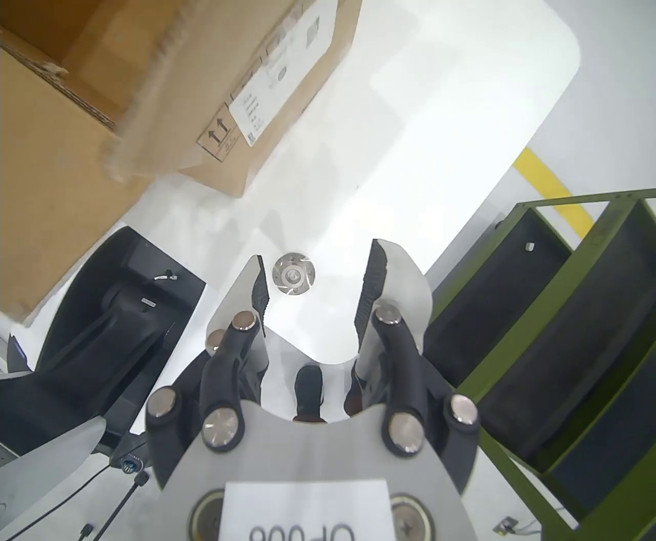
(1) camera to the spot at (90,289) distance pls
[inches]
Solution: I'd estimate 24.7 inches.
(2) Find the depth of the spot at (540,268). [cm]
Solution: 81.2 centimetres.
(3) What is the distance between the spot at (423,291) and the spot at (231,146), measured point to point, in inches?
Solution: Roughly 7.5 inches in a straight line.
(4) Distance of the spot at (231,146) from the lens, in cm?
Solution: 20.2 centimetres, roughly.
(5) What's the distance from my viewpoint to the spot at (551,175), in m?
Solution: That's 0.923 metres.
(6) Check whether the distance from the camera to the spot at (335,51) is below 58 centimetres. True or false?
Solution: true
